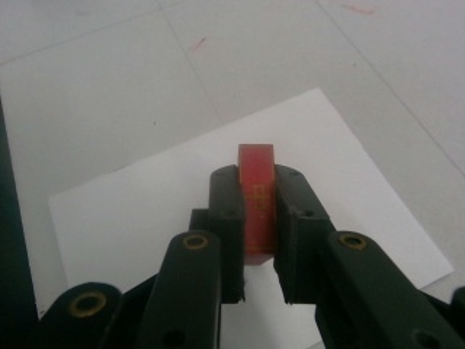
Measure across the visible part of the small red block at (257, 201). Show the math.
Actual size ~ 3.8 cm
Edges: (257, 144), (257, 263)
Size in the image = 263 - 144 = 119 px
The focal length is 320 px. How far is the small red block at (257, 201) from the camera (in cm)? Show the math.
Distance from the camera = focal length * actual size / size in the image = 320 * 3.8 / 119 = 10.2 cm
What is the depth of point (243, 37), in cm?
19.0
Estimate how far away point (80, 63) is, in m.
0.19
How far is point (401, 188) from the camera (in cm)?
14.6
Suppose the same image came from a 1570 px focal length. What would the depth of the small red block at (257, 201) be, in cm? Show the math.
Distance from the camera = focal length * actual size / size in the image = 1570 * 3.8 / 119 = 50.1 cm
